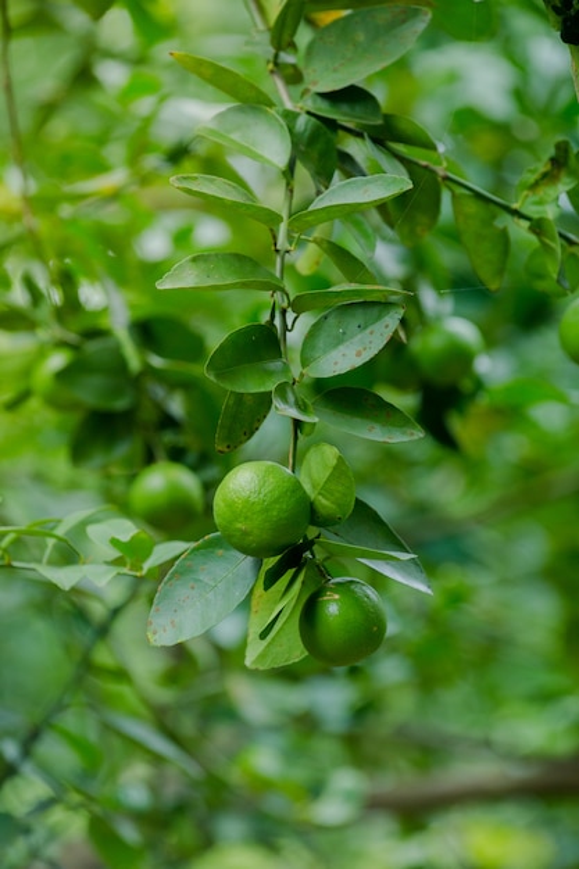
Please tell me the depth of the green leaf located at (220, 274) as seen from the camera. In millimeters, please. Around 770 millimeters.
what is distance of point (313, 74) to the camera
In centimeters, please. 89.2 centimeters.
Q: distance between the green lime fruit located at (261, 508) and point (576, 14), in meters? My estimate is 0.290 meters.
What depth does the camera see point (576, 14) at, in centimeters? It's roughly 79.9 centimeters from the lens.
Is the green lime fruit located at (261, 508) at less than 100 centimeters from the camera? Yes
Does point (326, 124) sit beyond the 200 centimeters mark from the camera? No
